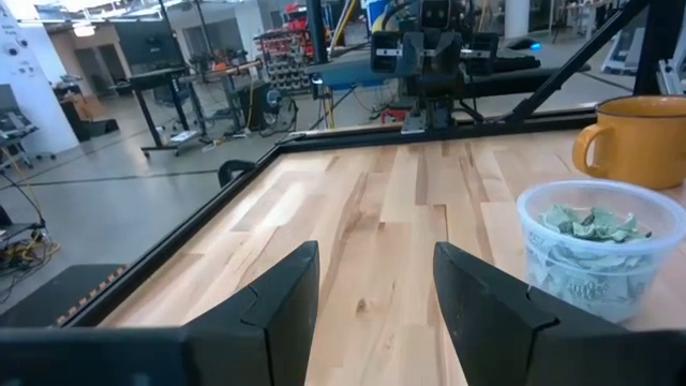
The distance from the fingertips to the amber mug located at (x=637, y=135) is 15.8 inches.
